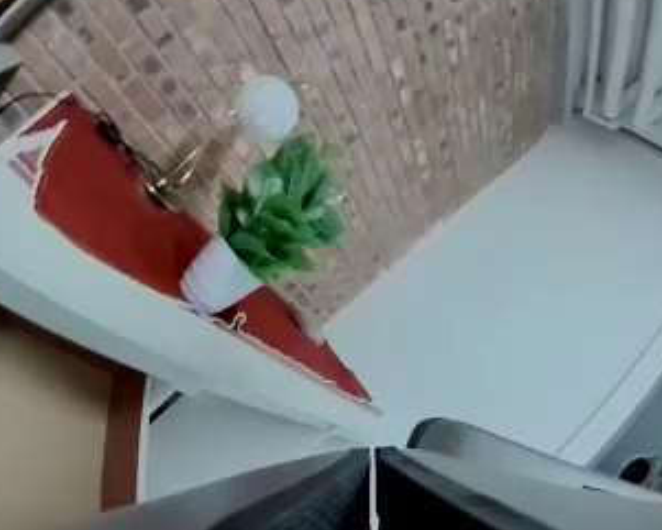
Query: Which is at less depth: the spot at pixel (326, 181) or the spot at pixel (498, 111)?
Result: the spot at pixel (326, 181)
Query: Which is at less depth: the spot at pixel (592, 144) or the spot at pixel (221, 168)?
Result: the spot at pixel (221, 168)
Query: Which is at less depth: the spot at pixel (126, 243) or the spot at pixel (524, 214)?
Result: the spot at pixel (126, 243)
